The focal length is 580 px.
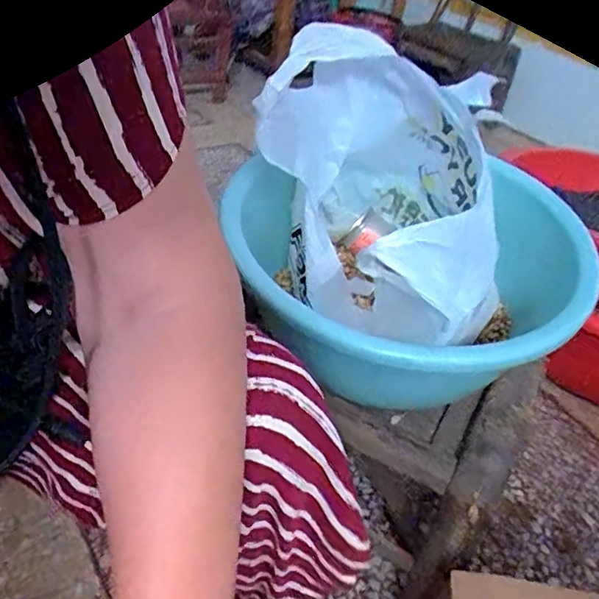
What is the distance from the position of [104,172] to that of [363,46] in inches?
14.25

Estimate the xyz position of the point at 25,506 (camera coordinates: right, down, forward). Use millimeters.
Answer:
(-359, 271, 758)

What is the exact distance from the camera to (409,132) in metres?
0.655

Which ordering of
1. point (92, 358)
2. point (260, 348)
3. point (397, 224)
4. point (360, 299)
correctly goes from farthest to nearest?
point (397, 224) > point (360, 299) > point (260, 348) > point (92, 358)

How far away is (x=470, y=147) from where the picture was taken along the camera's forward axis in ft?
1.908

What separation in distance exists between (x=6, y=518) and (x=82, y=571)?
12.4cm

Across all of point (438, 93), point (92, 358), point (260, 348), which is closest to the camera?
point (92, 358)

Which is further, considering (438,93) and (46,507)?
(46,507)

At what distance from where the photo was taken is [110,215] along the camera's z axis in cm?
28.2

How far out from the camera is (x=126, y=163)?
10.67 inches

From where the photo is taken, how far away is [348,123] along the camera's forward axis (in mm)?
610

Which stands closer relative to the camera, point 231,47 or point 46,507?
point 231,47

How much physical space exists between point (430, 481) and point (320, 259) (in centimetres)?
26.1

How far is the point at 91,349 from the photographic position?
0.317 metres

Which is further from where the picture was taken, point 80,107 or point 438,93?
point 438,93

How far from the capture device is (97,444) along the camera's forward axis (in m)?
0.309

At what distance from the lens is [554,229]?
2.041ft

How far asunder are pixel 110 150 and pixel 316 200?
396mm

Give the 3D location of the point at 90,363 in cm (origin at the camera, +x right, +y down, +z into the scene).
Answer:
(-11.4, 3.5, 31.6)

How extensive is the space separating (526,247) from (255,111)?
385mm

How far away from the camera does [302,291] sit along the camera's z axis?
0.680 m

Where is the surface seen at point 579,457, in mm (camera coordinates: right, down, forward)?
(258, 146, 534)

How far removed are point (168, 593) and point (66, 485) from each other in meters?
0.206
